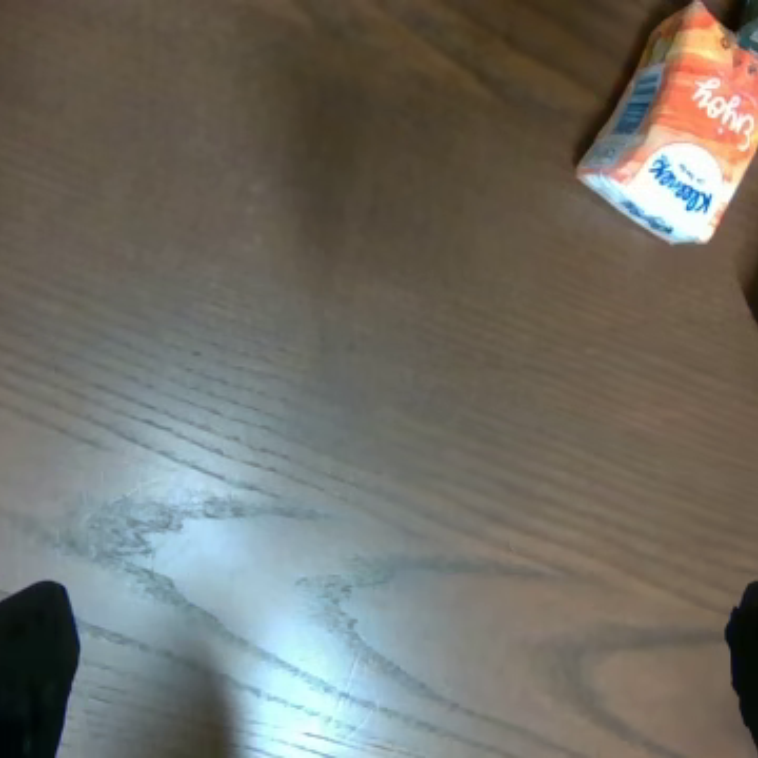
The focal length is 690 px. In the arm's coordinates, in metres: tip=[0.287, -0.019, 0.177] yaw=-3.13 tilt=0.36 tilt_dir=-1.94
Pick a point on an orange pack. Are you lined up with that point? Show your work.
Orange pack: pixel (666, 161)
Where the gripper would land: (328, 410)
Error right in the picture ~ 0.120 m
Error up in the picture ~ 0.095 m
Picture right, in the arm's axes = (cos(yaw), sin(yaw)) = (cos(-3.13), sin(-3.13)) = (-1.000, -0.012)
Picture up, in the arm's axes = (-sin(yaw), cos(yaw)) = (0.012, -1.000)
Move = error right * picture right + error up * picture up = 0.120 * (-1.000, -0.012) + 0.095 * (0.012, -1.000) = (-0.119, -0.096) m
Target = tip + move = (0.287, -0.019) + (-0.119, -0.096) = (0.168, -0.115) m
Length of the move = sqrt((-0.119)**2 + (-0.096)**2) = 0.153 m
Lined up (within 0.02 m)? 0.153 >= 0.02, so no
